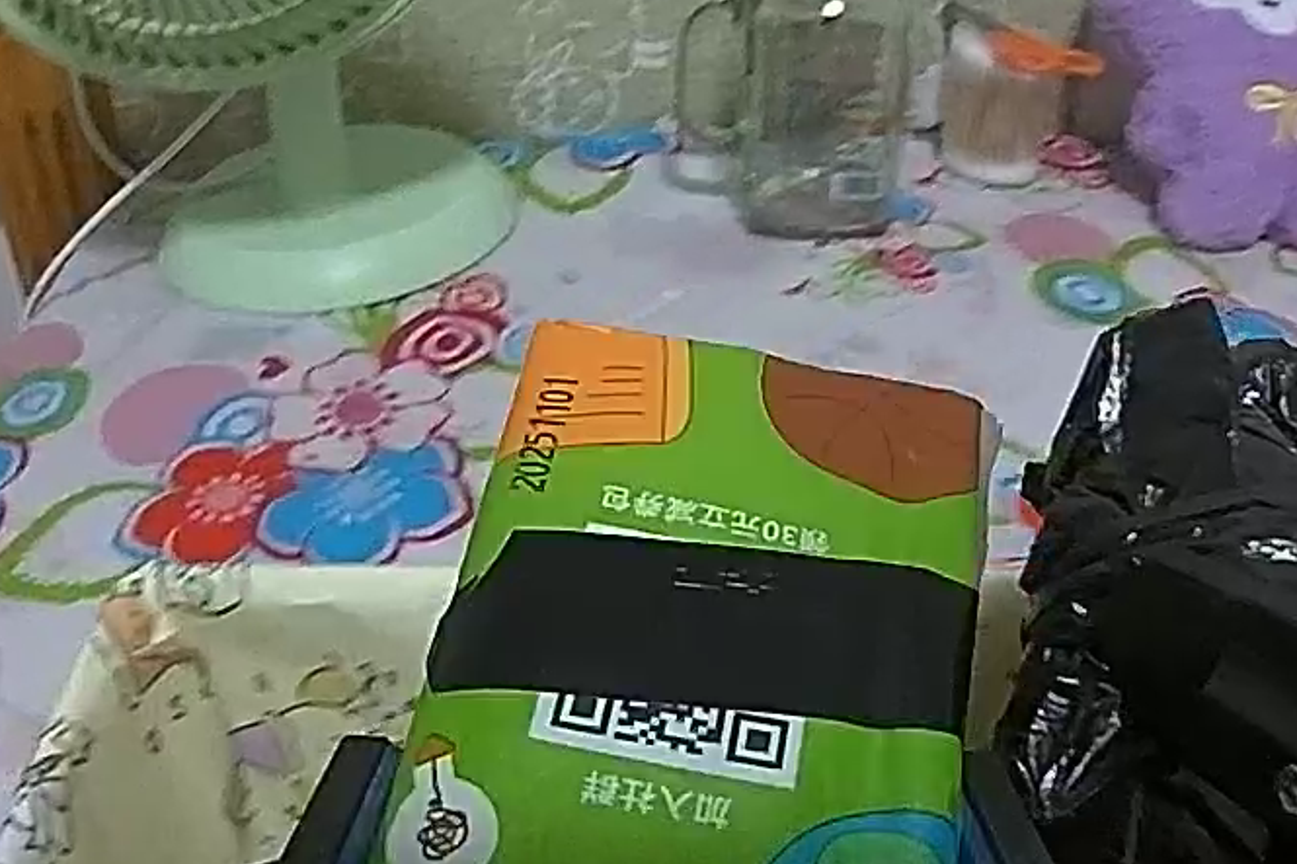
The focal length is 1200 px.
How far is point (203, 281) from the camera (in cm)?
51.3
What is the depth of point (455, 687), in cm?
10.8
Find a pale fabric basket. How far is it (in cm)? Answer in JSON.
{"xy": [180, 695], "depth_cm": 22.7}
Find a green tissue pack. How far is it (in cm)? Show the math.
Position in the image: (707, 636)
Edge pixels: (431, 643), (964, 743)
Apparent span = √((964 − 431)² + (743 − 643)²) = 542 px
Real span ≈ 5.1 cm
Depth = focal length × real span ÷ apparent span = 1200 × 5.1 ÷ 542 = 11.3 cm
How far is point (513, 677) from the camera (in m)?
0.108
